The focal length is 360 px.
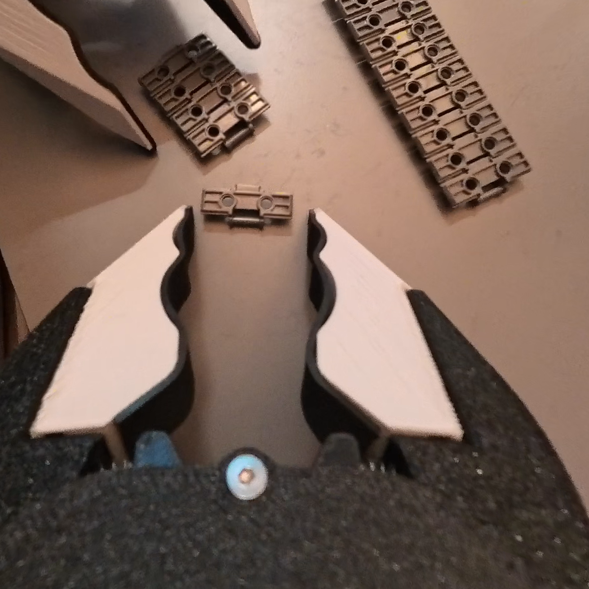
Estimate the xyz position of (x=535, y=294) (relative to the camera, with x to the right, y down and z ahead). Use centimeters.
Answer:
(9.8, -0.2, 16.4)

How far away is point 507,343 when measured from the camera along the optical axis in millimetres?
162

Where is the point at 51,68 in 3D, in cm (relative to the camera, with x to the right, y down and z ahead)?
(-8.5, -7.8, 10.7)

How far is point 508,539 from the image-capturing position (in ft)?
0.189

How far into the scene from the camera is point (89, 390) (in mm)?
67

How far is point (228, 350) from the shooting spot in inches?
5.91

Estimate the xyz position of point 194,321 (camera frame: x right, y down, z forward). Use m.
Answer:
(-0.043, 0.010, 0.149)

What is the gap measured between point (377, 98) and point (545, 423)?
151 millimetres

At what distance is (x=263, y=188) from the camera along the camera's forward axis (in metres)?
0.153

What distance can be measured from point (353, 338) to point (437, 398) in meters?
0.019

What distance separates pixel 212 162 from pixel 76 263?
2.87 inches

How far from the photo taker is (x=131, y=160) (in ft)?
0.483

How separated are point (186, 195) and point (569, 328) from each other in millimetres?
168

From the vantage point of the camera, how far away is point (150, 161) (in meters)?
0.148

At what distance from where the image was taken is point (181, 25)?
5.95 inches

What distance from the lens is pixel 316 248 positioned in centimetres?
12.0

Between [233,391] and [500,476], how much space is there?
0.103m
